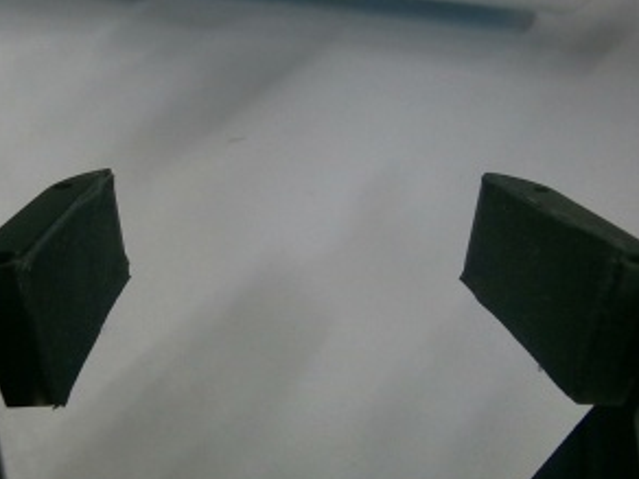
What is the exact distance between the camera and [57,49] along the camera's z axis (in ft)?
0.547

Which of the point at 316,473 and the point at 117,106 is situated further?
the point at 117,106

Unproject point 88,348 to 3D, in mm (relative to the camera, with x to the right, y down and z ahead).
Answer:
(-44, 21, 85)

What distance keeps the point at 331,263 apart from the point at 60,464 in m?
0.092

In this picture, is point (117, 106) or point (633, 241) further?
point (117, 106)

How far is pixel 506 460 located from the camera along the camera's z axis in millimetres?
130

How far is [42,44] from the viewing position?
0.167 metres

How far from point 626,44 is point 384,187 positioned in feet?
0.383

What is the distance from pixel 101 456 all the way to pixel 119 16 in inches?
6.12

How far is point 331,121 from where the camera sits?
0.167m

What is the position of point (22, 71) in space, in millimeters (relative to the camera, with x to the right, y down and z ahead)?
(-107, -61, 162)

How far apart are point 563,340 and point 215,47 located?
14.9 centimetres

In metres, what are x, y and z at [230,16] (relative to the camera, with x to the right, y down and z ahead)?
(-0.035, -0.086, 0.182)

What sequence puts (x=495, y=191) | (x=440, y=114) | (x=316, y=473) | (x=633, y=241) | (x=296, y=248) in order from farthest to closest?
(x=440, y=114) > (x=296, y=248) > (x=316, y=473) > (x=495, y=191) > (x=633, y=241)

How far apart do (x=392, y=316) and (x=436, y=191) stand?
4.5 cm

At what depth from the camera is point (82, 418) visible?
12.1 centimetres

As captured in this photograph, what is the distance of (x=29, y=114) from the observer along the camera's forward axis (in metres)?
0.155

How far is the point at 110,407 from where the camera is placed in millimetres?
122

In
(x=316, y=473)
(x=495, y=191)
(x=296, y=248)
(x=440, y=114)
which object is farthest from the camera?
(x=440, y=114)

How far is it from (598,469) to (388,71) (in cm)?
13.8

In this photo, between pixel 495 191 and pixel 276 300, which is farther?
pixel 276 300

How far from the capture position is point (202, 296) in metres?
0.138

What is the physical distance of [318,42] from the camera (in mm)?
180
